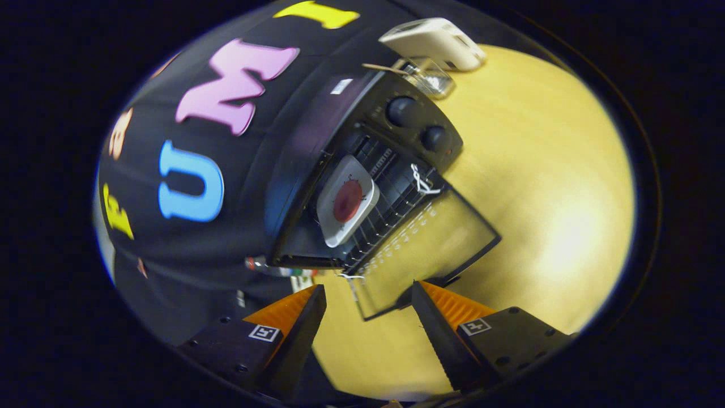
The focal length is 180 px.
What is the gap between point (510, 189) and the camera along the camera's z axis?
0.188 meters

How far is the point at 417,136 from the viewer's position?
7.06 inches

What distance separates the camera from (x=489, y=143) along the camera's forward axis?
0.702 ft

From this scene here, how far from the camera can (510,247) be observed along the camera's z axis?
17.8 cm

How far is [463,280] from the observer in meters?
0.206

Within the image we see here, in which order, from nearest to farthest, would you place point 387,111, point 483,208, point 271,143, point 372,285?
point 387,111, point 483,208, point 372,285, point 271,143

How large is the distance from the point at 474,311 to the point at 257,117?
0.638 metres

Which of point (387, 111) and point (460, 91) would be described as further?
point (460, 91)

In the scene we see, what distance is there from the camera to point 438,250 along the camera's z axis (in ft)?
0.783

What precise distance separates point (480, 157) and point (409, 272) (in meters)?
0.226

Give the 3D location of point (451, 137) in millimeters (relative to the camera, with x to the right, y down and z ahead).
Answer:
(109, -103, 204)

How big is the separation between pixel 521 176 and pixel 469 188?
0.086m

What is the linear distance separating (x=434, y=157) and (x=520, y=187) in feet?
0.434

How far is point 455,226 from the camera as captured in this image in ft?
0.757

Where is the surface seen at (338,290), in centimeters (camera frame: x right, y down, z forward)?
(-6.0, 20.2, 34.2)

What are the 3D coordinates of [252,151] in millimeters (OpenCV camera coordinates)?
(-359, -198, 459)

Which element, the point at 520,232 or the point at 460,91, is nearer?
the point at 520,232

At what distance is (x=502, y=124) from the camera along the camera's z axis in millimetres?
198

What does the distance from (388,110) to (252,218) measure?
64.5cm

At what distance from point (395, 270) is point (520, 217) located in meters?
0.211

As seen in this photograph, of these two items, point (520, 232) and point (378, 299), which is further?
point (378, 299)

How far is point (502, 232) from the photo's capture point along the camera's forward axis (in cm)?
18.8

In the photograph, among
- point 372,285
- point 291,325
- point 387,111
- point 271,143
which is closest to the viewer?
point 291,325
